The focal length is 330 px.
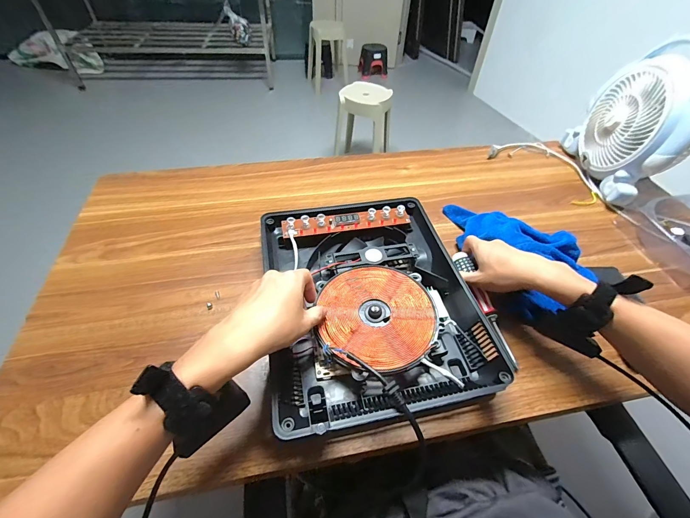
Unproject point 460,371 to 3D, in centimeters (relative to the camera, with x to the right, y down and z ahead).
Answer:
(14.8, 14.3, 41.6)

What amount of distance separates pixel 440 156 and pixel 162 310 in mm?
654

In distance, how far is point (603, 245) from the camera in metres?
0.595

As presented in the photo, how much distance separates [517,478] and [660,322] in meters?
0.265

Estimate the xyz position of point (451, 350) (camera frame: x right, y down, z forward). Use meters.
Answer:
(0.141, 0.121, 0.431)

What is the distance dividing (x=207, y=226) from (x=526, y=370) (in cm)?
55.1

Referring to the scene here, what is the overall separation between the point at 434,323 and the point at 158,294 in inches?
15.78

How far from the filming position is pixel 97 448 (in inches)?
8.84

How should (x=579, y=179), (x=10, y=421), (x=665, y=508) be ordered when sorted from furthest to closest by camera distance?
(x=579, y=179), (x=665, y=508), (x=10, y=421)

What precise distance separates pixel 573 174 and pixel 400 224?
1.593 feet

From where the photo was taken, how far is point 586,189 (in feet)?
2.327

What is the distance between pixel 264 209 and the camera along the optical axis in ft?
2.029

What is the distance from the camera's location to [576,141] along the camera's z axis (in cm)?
76.9

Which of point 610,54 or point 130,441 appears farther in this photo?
point 610,54

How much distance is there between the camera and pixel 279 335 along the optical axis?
311 millimetres

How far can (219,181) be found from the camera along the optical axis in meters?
0.677

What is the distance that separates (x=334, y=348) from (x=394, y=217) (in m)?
0.261

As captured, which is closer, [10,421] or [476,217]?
[10,421]

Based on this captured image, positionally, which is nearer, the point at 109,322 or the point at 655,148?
the point at 109,322

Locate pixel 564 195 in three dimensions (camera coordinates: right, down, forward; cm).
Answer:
(46.1, -13.2, 68.5)

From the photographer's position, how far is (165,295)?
48.9 centimetres

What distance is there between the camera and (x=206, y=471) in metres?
0.345

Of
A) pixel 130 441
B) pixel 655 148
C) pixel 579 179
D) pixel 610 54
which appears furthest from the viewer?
pixel 610 54
